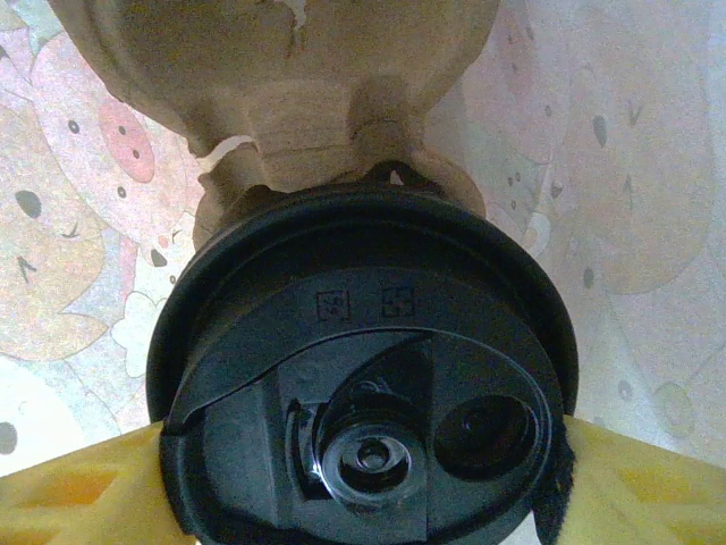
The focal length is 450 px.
Input: please estimate depth for the spot at <276, 298>
(A) 4 cm (B) 7 cm
Output: (B)
Input: please estimate depth for the spot at <334, 353>
(A) 8 cm (B) 11 cm
Output: (A)
Input: please estimate depth for the spot at <576, 85>
(A) 10 cm (B) 18 cm (C) 6 cm
Output: (B)
Input: please estimate depth for the spot at <546, 462>
(A) 4 cm (B) 2 cm (C) 1 cm (D) 8 cm
Output: (D)
